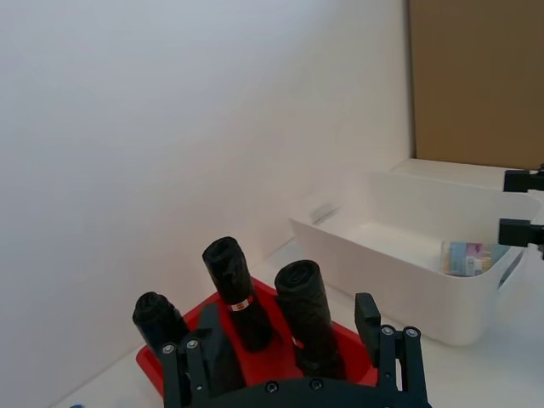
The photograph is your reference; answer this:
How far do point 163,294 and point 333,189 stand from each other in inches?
13.01

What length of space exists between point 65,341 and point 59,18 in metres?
0.39

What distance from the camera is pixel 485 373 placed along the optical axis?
351mm

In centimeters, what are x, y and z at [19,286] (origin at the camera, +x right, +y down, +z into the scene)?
(-29.7, 10.2, 38.8)

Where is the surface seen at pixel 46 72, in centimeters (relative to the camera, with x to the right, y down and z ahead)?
(-25.5, -14.2, 37.2)

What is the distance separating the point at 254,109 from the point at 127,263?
30.8cm

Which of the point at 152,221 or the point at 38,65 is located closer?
the point at 38,65

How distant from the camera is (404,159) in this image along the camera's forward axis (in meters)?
0.89

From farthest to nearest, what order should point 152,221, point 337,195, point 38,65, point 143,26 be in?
point 337,195, point 152,221, point 143,26, point 38,65

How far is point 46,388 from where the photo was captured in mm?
427

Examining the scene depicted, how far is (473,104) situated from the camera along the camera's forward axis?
2.358ft

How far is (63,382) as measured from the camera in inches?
17.29

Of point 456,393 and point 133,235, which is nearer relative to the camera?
point 456,393

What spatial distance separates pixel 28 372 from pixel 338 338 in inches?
15.03

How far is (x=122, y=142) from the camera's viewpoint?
43.6 cm

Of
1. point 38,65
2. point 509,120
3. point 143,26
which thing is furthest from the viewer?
point 509,120

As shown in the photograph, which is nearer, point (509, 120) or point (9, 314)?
point (9, 314)

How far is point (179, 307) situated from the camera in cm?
53.4

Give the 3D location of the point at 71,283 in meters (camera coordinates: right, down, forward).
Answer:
(-0.258, 0.108, 0.424)

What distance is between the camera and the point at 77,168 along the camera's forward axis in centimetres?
40.7

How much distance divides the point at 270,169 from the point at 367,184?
17.9cm

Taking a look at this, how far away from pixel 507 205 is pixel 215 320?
17.35 inches

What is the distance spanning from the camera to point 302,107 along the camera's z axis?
0.62 metres
